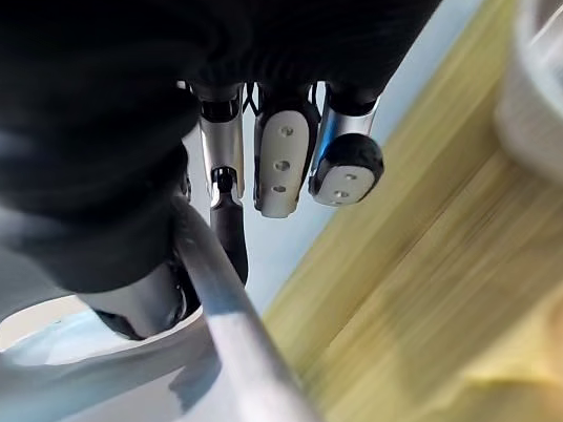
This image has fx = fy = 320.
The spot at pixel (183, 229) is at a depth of 8.4 cm.
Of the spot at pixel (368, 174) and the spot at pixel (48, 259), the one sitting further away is the spot at pixel (368, 174).
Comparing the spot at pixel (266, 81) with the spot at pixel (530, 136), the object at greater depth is the spot at pixel (530, 136).
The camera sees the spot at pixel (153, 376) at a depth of 9.4 cm.
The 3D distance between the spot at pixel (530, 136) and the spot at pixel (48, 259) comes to 24.8 cm.
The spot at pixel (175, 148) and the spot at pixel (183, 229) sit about 2.9 cm from each other.
